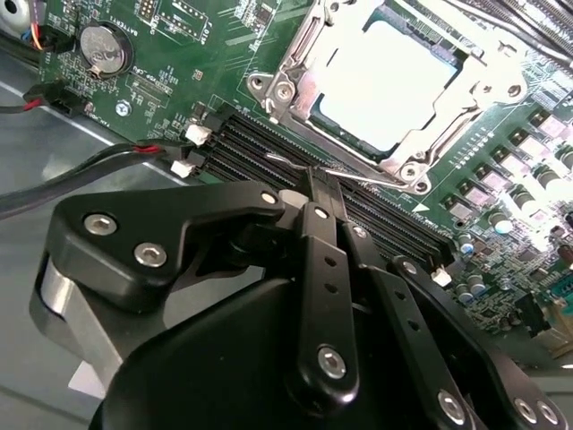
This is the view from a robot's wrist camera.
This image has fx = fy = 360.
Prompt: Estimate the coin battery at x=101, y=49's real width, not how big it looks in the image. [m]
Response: 0.023 meters.

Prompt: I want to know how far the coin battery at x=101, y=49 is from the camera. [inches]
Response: 6.1 inches.

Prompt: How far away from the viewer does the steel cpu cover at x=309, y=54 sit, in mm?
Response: 144 millimeters.

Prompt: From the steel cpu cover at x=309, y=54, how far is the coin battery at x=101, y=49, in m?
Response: 0.092 meters.

